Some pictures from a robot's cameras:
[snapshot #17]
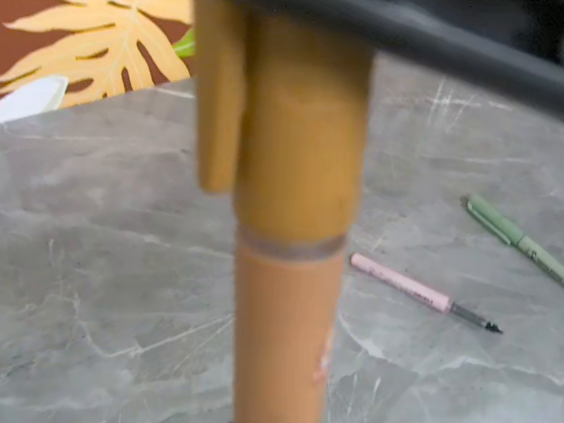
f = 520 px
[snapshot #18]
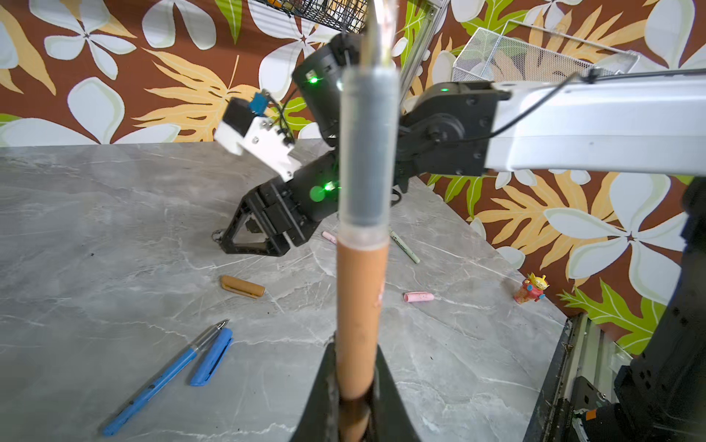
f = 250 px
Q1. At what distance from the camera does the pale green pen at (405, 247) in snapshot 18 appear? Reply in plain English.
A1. Somewhere near 517 mm.

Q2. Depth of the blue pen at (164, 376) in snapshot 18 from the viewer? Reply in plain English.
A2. Estimated at 246 mm.

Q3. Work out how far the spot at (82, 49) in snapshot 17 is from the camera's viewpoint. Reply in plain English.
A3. Roughly 526 mm from the viewpoint.

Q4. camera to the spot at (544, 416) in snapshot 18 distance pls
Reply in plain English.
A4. I'd say 376 mm.

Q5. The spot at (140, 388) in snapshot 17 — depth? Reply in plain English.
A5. Depth: 347 mm.

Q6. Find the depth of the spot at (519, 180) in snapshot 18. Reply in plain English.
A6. Estimated at 628 mm.

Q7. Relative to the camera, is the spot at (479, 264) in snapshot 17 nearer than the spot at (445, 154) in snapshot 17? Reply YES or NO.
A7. YES

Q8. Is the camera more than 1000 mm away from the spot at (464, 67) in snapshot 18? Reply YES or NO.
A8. NO

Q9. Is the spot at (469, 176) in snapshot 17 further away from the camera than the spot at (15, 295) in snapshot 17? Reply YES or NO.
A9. YES

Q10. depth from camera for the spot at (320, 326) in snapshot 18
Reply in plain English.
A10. The spot at (320, 326) in snapshot 18 sits about 346 mm away.

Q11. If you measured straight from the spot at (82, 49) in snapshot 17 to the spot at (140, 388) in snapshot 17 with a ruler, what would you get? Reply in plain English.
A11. That's roughly 341 mm.

